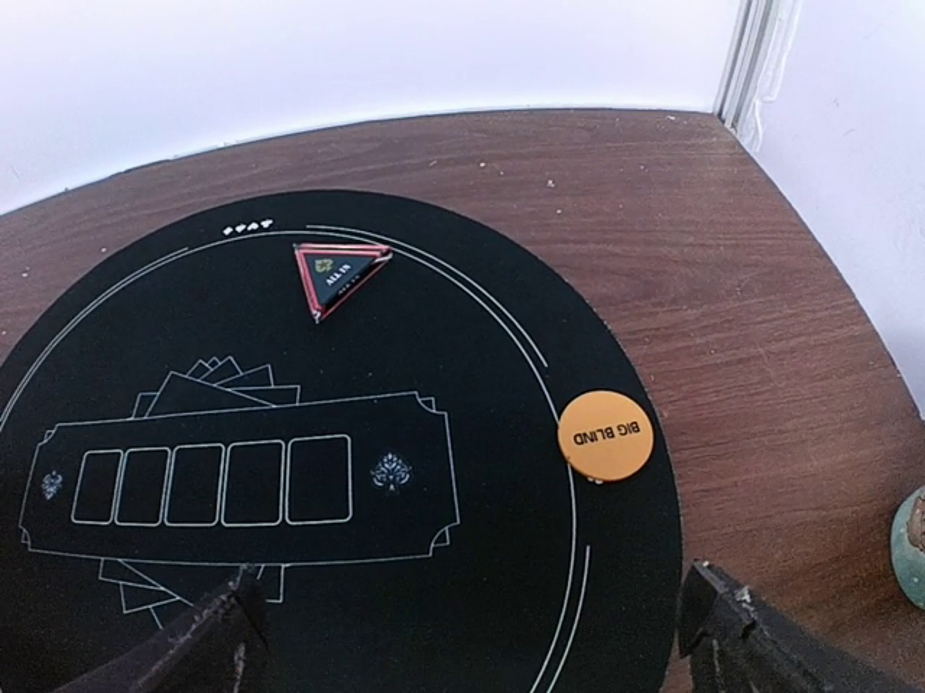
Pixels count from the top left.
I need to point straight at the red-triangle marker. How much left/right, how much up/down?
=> left by 3.4 inches, up by 0.3 inches
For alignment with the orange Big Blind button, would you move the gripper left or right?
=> right
